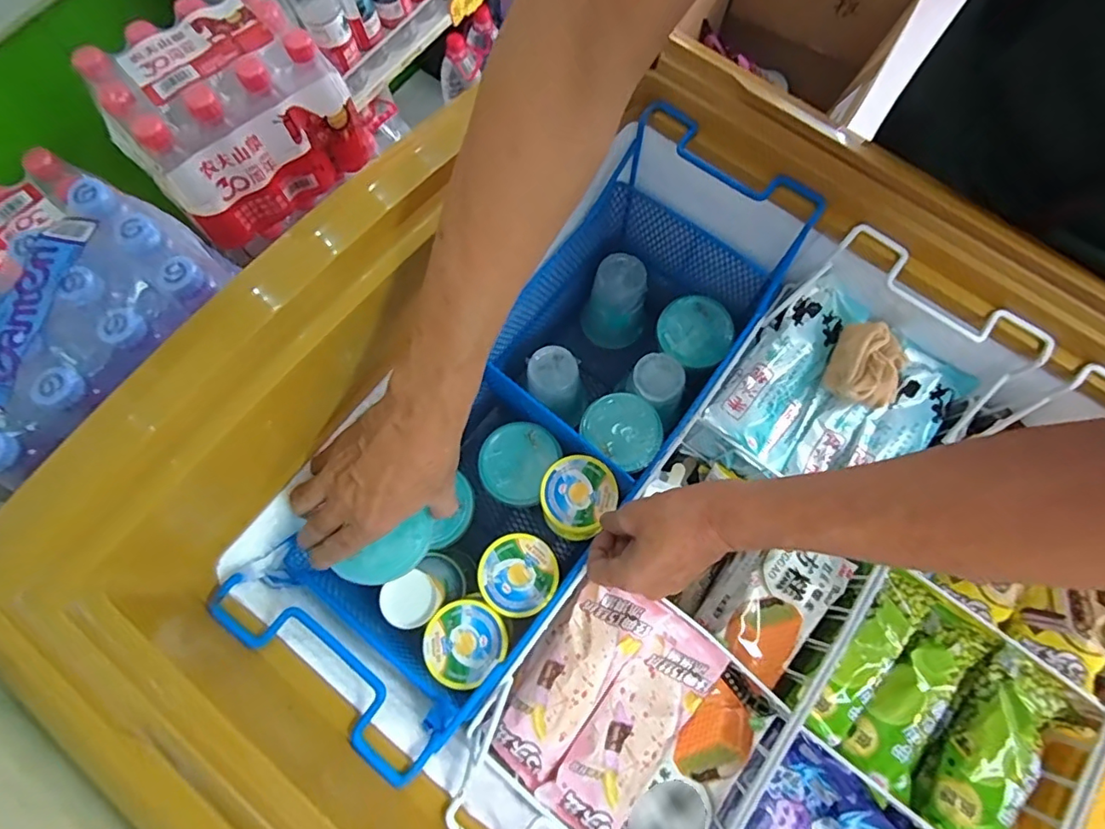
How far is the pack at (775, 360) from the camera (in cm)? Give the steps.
Edges: (846, 296), (737, 445)
Actual span ≈ 18.3 cm
Apparent span = √((846 − 737)² + (445 − 296)²) = 185 px
Focal length ≈ 540 px
Distance = focal length × actual span / apparent span = 540 × 18.3 / 185 = 53.4 cm
